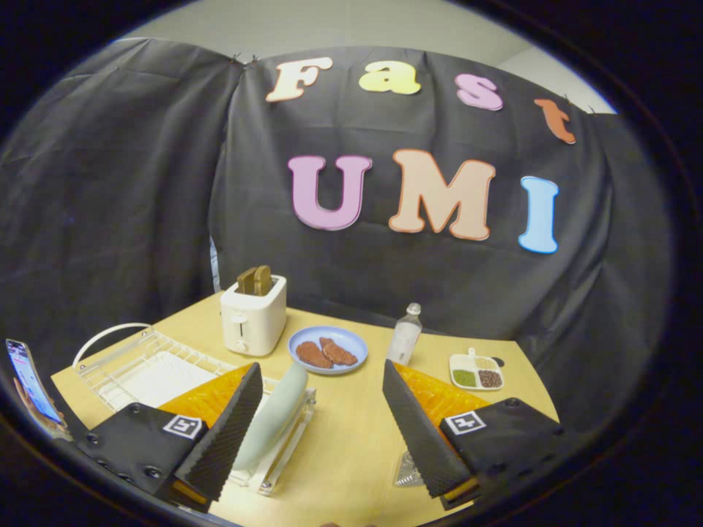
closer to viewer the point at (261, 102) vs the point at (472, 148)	the point at (472, 148)
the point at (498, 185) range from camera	66.6 cm
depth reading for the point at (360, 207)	80.4 cm
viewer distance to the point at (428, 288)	79.9 cm
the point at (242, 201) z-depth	89.2 cm
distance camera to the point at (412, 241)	78.5 cm
